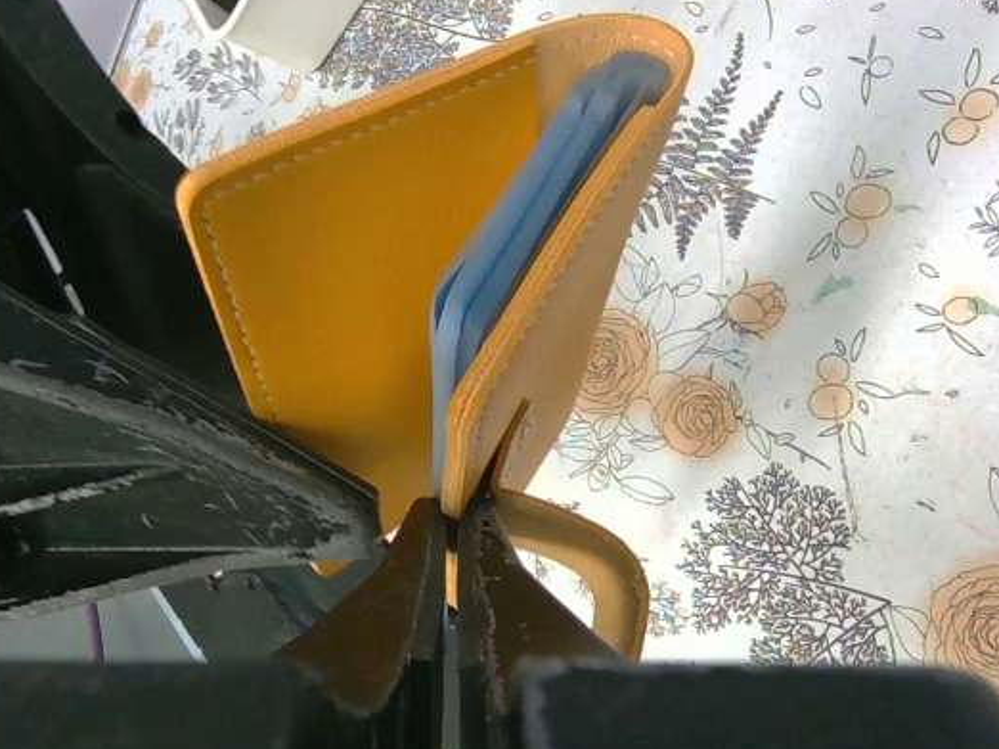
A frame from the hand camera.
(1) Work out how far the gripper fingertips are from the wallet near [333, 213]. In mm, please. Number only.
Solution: 58
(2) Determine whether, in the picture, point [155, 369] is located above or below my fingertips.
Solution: above
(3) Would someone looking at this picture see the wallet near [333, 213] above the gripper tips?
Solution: yes
